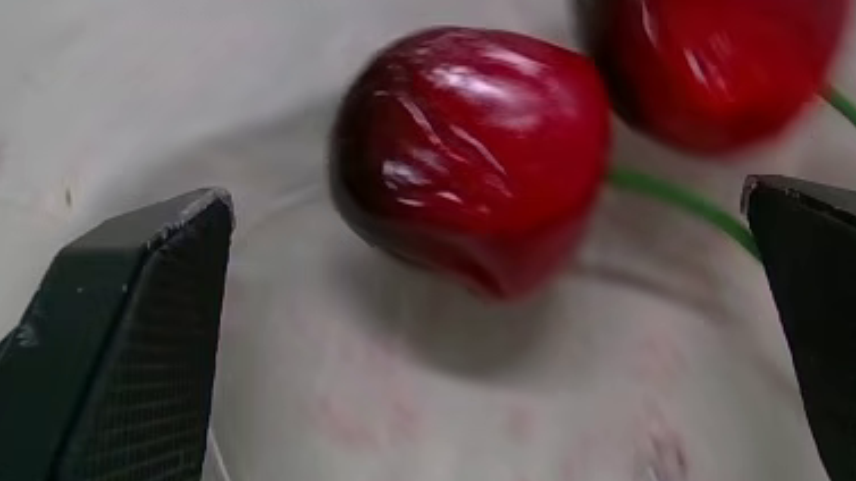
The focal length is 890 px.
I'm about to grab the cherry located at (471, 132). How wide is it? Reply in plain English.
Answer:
The cherry located at (471, 132) is approximately 1.2 inches in width.
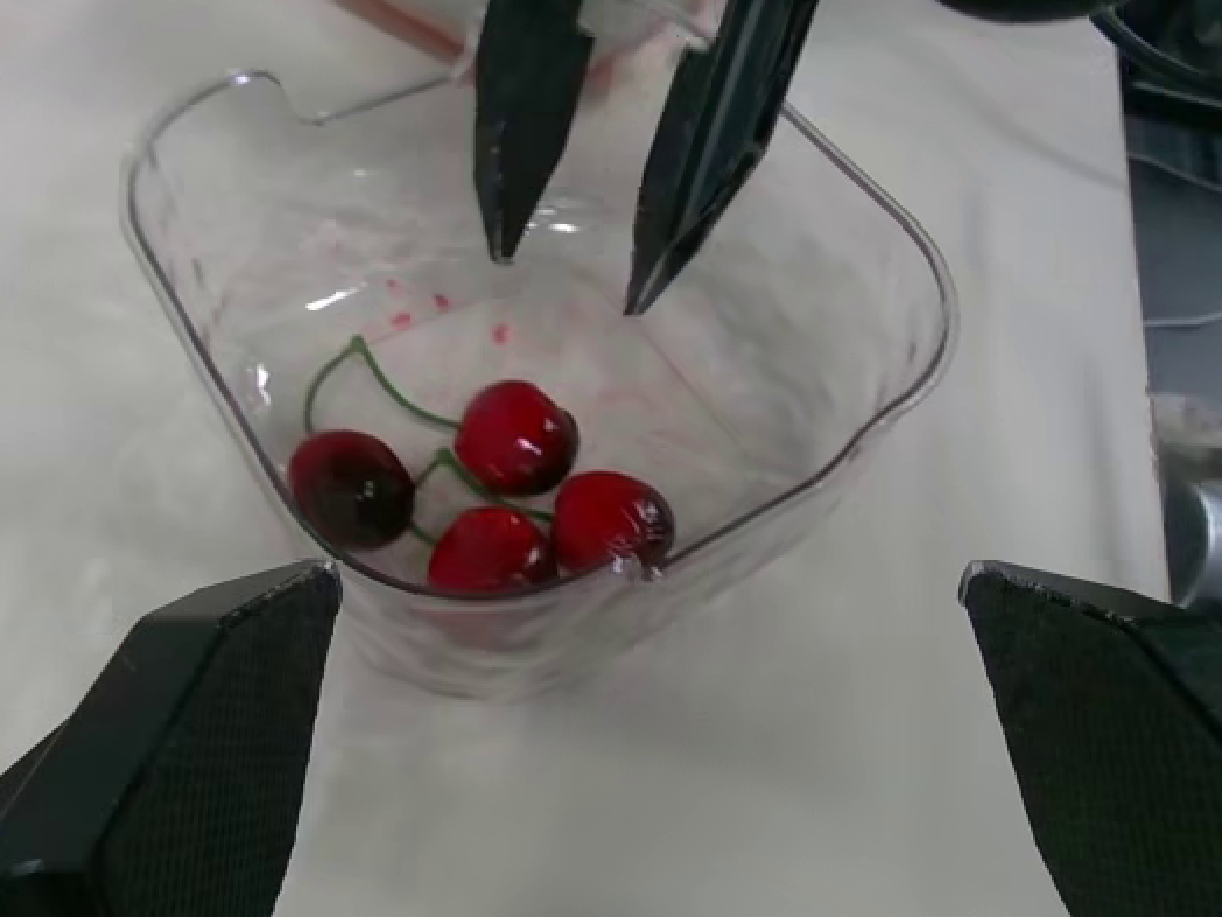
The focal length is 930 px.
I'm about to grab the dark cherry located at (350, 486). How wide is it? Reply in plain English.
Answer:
The dark cherry located at (350, 486) is approximately 1.1 inches in width.
